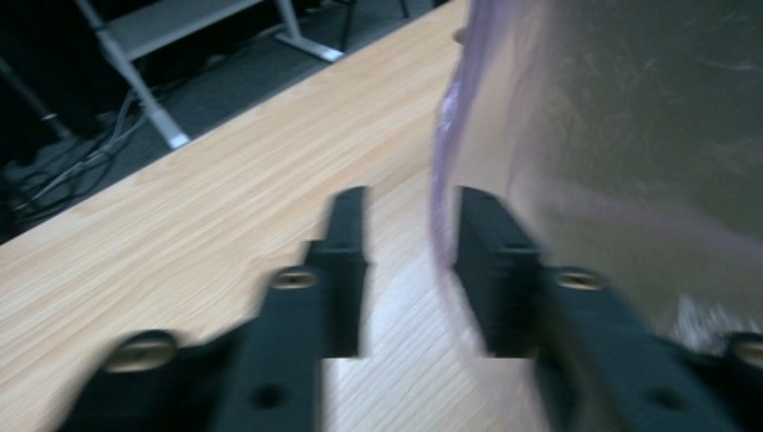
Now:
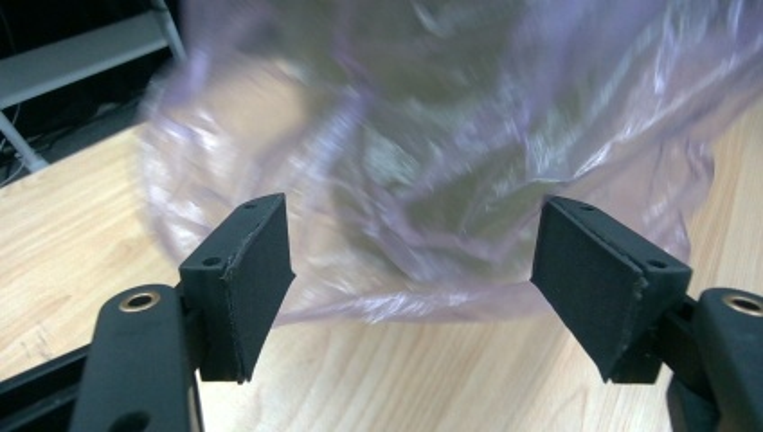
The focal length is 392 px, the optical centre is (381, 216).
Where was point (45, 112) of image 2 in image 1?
[165, 63]
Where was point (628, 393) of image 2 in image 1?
out of view
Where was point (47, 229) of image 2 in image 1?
[178, 231]
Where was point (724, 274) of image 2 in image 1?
out of view
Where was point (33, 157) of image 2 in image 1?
[154, 106]
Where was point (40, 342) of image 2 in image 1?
hidden
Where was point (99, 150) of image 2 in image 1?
[226, 132]
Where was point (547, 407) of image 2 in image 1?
out of view
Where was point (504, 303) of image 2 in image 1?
out of view
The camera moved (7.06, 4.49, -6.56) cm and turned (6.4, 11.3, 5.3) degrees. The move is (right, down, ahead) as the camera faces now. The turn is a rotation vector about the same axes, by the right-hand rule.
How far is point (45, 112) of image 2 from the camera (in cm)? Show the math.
In image 1: (165, 63)
Lens distortion: small
With the camera's turn undone = (165, 63) rotated by (-6.4, -11.3, -5.3) degrees = (48, 120)
Disparity in y = 120 - 112 = 8 px, too small to triangulate
Depth by eye: about 164.5 cm
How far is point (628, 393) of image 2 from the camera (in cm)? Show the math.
In image 1: out of view, so can't triangulate
Depth by eye: about 19.0 cm
